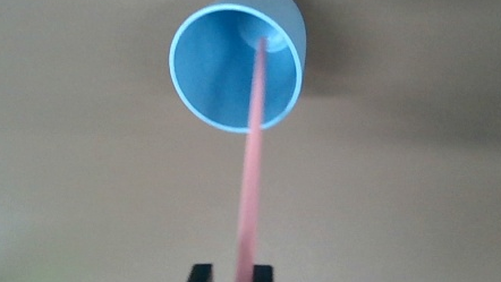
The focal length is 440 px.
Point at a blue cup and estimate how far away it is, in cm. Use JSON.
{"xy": [213, 45], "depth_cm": 31.5}
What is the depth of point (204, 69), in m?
0.299
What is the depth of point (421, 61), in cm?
33.4
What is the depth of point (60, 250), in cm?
53.5
